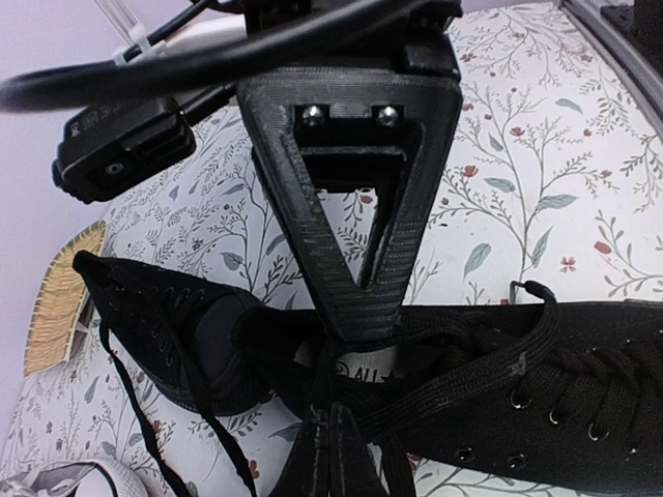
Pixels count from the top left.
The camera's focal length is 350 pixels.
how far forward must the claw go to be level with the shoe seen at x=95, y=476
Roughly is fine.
20 millimetres
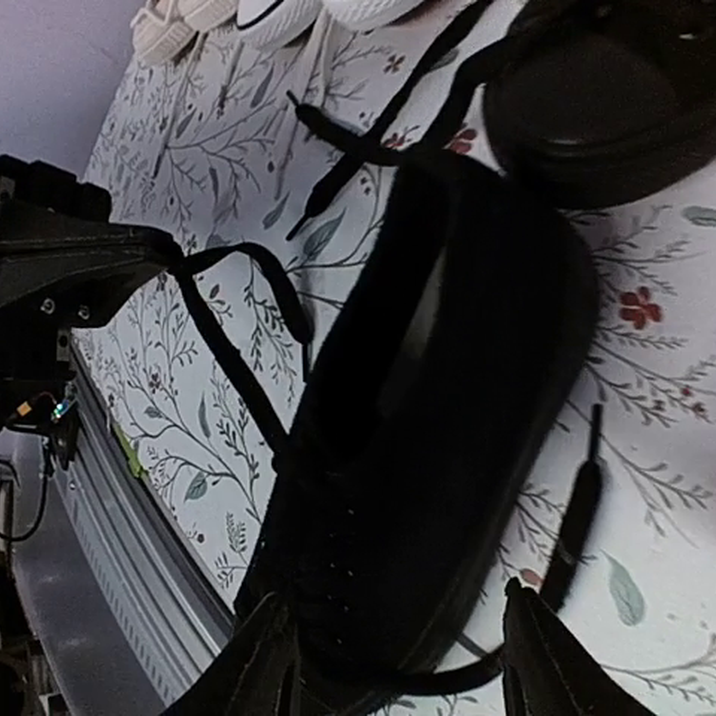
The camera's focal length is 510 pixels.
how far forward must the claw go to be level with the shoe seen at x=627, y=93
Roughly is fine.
71 millimetres
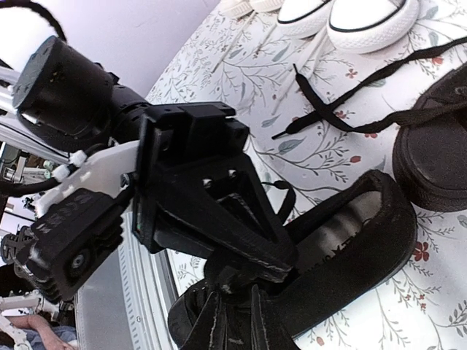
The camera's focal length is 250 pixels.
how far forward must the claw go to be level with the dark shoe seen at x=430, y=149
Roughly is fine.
41 millimetres
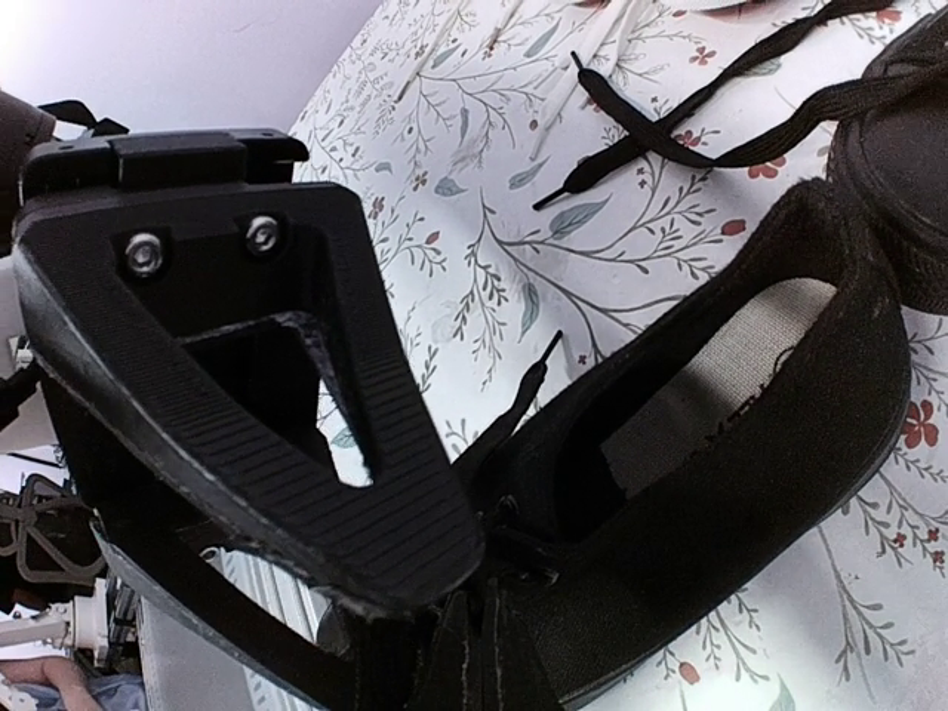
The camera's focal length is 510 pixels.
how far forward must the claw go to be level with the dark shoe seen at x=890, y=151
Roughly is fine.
35 millimetres
